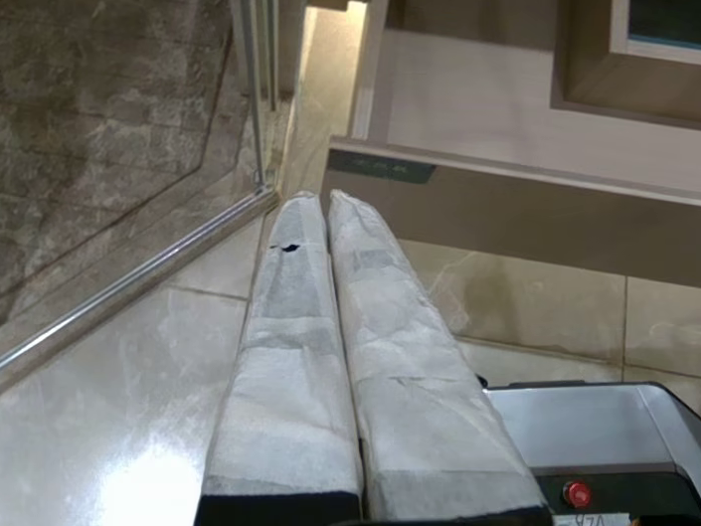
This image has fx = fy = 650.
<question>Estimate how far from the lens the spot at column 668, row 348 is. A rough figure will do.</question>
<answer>100 cm</answer>
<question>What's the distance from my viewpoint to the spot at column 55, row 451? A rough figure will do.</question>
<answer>78 cm</answer>
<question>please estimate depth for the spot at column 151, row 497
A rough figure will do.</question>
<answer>79 cm</answer>
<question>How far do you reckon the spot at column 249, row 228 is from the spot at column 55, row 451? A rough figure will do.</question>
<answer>39 cm</answer>
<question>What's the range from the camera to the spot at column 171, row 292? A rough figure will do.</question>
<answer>87 cm</answer>
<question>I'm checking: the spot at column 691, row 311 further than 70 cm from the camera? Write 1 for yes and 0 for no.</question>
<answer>1</answer>
